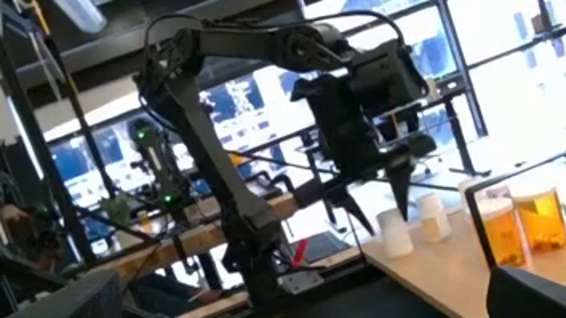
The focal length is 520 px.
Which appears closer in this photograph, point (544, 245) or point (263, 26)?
point (544, 245)

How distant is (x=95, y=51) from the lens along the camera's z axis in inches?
169.00

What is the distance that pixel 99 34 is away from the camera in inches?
169.16

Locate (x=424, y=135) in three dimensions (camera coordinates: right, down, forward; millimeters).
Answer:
(174, -28, 653)

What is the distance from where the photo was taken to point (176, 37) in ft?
2.37

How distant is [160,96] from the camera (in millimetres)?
756

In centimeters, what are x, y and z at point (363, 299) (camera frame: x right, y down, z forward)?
(11.5, 20.1, 73.0)

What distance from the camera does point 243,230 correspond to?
736 millimetres

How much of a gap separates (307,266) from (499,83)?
3969 millimetres

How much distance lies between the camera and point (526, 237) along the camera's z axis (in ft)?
1.79

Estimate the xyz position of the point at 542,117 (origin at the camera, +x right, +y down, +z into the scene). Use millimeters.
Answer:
(2086, -325, 4281)

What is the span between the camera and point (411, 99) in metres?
0.59

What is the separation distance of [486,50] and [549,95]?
0.61 m

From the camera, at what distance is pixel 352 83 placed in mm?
612

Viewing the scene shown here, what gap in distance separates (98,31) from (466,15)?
297.7cm

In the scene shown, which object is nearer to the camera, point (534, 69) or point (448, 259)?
point (448, 259)

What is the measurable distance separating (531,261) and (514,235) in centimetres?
3.1

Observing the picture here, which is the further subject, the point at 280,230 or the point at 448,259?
the point at 280,230

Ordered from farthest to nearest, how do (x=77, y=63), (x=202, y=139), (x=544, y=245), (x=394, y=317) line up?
(x=77, y=63) → (x=202, y=139) → (x=394, y=317) → (x=544, y=245)

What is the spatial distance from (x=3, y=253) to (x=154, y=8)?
3.90 m

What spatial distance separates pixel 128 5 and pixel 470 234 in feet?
13.65

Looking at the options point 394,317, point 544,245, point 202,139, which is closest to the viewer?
point 544,245

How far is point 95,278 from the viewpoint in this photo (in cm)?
9.8
